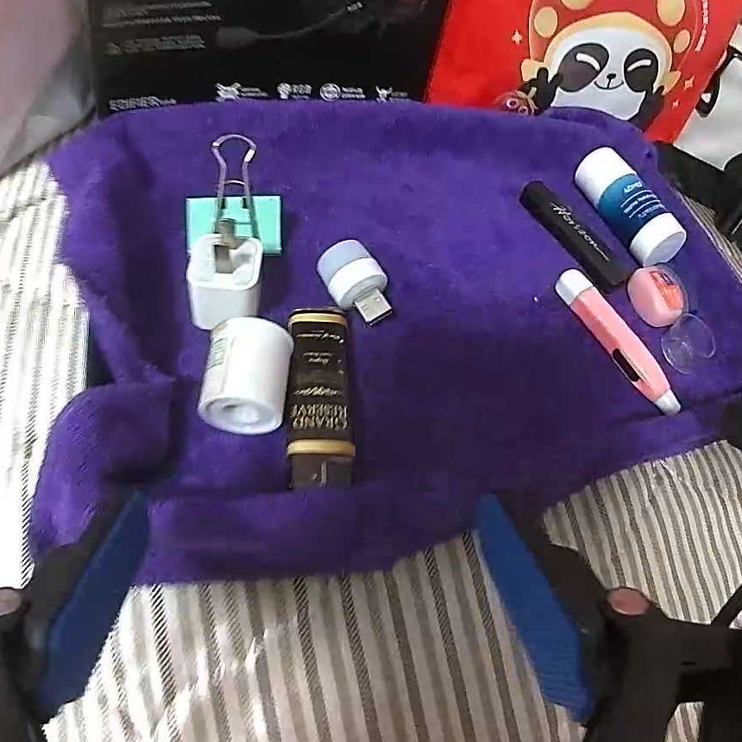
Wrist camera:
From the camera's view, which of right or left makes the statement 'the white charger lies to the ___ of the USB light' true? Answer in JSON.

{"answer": "left"}

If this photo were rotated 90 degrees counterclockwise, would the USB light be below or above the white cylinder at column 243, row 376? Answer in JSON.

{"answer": "above"}

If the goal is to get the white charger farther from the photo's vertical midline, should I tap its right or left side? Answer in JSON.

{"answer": "right"}

